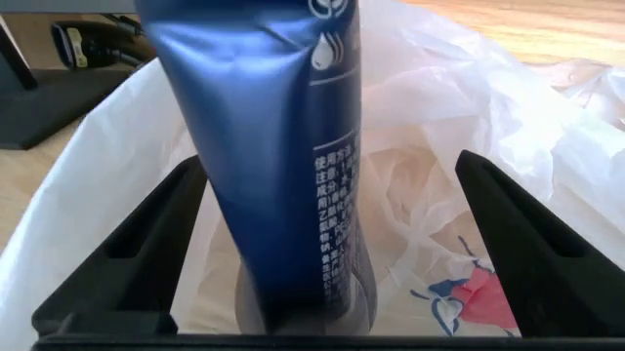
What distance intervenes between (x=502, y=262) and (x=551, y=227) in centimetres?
1.7

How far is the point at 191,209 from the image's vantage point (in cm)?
10.3

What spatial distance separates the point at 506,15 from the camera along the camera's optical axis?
0.912 feet

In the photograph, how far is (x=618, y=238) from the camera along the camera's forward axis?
0.15m

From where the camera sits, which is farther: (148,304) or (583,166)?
(583,166)

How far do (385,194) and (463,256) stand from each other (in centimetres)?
5.4

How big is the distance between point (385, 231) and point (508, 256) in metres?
0.10

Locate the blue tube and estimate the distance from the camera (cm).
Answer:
[283,146], 5.5 cm

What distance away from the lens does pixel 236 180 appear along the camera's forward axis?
61 mm

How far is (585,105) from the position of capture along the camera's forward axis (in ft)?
0.53

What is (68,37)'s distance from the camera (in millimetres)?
444

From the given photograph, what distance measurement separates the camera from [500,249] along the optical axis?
94 millimetres

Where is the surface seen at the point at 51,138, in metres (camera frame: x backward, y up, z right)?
(-0.322, 0.040, -0.261)

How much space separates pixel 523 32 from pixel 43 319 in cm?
36.1

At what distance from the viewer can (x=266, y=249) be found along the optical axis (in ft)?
0.23

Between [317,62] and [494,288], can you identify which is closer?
[317,62]

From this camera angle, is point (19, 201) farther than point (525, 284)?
Yes

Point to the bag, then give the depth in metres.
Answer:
[439,117], 0.160 metres

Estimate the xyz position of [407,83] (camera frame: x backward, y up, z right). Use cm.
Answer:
(-15.4, 4.6, 4.7)
